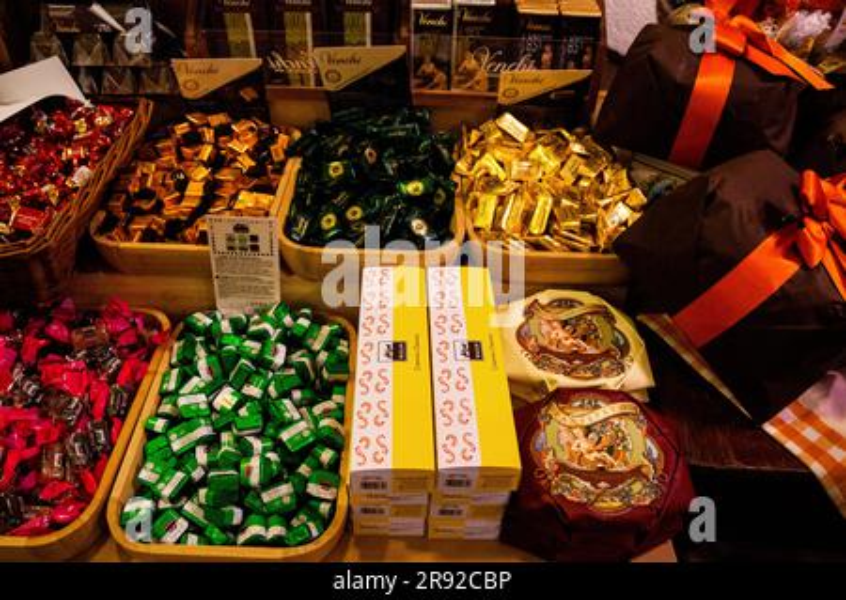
Q: Work out how far the cardboard box at <391, 386> is from the camera's viewpoint. Reply in plain English.
A: Judging by eye, the cardboard box at <391, 386> is 1.027 metres from the camera.
Q: How much distance separates the camera from pixel <747, 59>? Reply in plain English.
A: The z-distance from the camera to pixel <747, 59> is 1.177 metres.
Q: Compared with the yellow box at <470, 386>, is pixel <459, 204> farther from the camera? Reply YES or NO.
A: YES
Q: how far between the yellow box at <470, 386> and the wooden tray at <224, 550>
Reply in plain English.
A: The direct distance between the yellow box at <470, 386> and the wooden tray at <224, 550> works out to 0.312 metres.
Q: Which one's nearer, pixel <57, 102> or the candy pile at <245, 433>? Reply in plain English.
A: Comparing pixel <57, 102> with the candy pile at <245, 433>, the nearer to the camera is the candy pile at <245, 433>.
